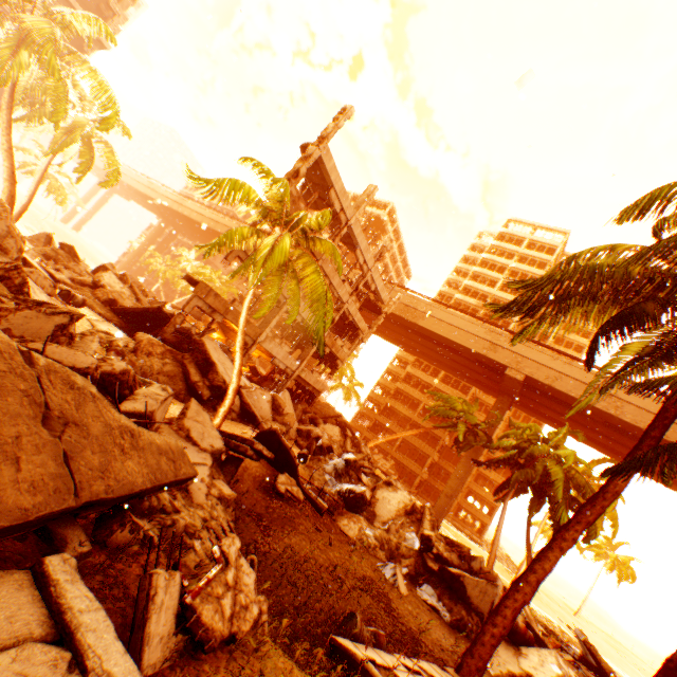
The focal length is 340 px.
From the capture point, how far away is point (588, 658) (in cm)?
1714

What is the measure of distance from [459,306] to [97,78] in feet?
178

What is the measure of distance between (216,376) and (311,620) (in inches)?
368

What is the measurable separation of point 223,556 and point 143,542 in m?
1.11

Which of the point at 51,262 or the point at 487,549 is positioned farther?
the point at 487,549

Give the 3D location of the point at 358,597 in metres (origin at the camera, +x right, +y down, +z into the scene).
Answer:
(0.48, 6.38, 8.35)

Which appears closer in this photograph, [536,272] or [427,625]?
[427,625]

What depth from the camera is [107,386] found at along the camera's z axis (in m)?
6.20

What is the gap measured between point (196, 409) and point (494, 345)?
3103cm

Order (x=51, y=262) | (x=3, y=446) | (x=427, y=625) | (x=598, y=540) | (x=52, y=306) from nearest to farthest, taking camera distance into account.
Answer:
(x=3, y=446), (x=52, y=306), (x=427, y=625), (x=51, y=262), (x=598, y=540)

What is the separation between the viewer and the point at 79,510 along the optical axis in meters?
3.51

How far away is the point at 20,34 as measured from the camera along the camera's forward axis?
13320 mm

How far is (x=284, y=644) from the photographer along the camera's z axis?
18.2 ft

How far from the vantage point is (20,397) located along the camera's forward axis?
332 cm

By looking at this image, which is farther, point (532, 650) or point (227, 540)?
point (532, 650)

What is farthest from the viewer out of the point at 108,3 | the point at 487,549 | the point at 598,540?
the point at 598,540

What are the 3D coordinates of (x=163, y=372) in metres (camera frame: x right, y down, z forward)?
(-6.82, 1.34, 13.18)

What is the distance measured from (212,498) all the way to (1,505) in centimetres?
517

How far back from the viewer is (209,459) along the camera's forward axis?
7.98m

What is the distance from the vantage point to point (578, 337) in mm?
56688

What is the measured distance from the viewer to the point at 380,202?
68.3 m

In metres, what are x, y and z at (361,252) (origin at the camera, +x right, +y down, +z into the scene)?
(1.57, -5.94, 23.31)

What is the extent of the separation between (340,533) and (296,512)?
229cm
